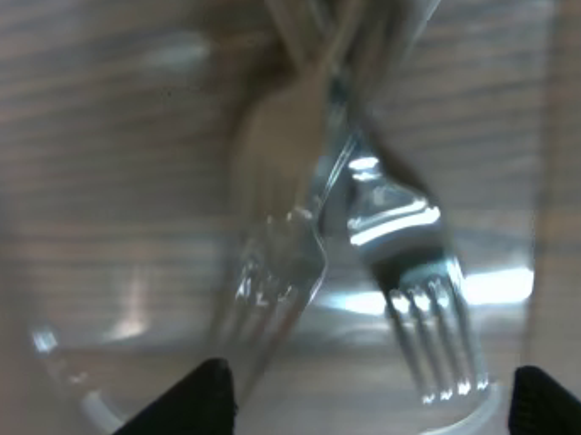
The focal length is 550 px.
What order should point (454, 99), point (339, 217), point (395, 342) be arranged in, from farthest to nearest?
point (395, 342)
point (339, 217)
point (454, 99)

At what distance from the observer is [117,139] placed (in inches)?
6.30

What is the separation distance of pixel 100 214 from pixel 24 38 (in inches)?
2.05

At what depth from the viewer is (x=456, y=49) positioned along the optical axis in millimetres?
133

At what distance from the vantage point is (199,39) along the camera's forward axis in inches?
5.60

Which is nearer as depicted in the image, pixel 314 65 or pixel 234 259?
pixel 314 65

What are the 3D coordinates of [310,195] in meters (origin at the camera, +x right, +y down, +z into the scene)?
(0.006, -0.006, 0.160)

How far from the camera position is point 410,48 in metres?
0.135

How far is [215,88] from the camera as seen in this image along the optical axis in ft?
0.486

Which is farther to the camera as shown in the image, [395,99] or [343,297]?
[343,297]

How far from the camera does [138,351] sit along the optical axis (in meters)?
0.199

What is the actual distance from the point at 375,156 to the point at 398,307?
53mm

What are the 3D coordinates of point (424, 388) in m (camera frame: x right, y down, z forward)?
(0.047, 0.060, 0.190)

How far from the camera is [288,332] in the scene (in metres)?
0.186

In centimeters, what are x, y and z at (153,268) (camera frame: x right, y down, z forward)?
(-4.2, 1.6, 18.0)

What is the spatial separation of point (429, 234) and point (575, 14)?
71mm

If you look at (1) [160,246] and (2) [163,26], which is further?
(1) [160,246]

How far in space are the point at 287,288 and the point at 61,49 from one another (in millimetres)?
92

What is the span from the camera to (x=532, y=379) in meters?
0.081

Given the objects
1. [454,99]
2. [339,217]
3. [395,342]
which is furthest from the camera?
[395,342]

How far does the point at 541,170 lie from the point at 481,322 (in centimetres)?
5.6

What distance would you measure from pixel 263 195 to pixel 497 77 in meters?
0.073

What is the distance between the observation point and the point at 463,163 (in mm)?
147
